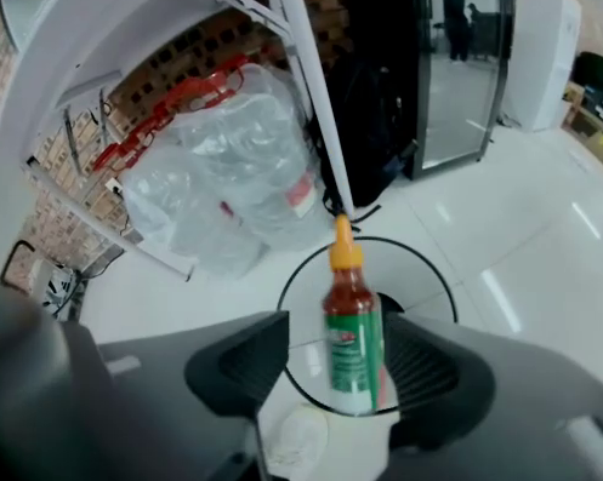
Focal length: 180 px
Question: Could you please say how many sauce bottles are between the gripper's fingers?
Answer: Just one

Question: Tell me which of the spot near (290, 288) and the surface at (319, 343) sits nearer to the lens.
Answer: The surface at (319, 343)

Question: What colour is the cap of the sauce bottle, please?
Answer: The cap of the sauce bottle is yellow-orange.

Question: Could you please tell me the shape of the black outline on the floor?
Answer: The black outline on the floor is a circle.

